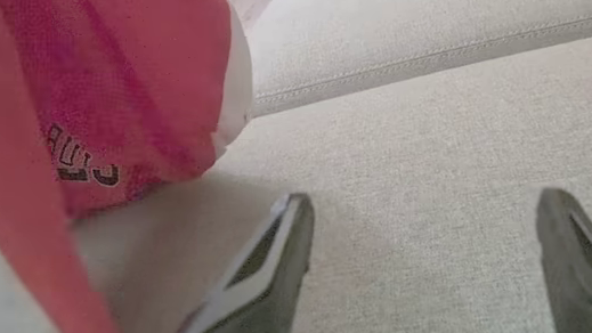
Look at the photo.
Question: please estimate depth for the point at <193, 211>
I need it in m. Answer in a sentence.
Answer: Measured from the camera, the point at <193, 211> is 0.340 m away.

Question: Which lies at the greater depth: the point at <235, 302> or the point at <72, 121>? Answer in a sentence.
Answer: For the point at <235, 302> versus the point at <72, 121>, the deeper object is the point at <72, 121>.

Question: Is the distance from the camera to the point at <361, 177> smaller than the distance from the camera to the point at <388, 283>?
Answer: no

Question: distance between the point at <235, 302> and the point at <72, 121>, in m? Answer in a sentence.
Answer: distance from the point at <235, 302> to the point at <72, 121> is roughly 0.241 m

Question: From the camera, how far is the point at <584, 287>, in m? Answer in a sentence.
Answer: The distance from the camera to the point at <584, 287> is 0.075 m.

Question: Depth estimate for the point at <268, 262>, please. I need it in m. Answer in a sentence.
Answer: In camera coordinates, the point at <268, 262> has a depth of 0.092 m.

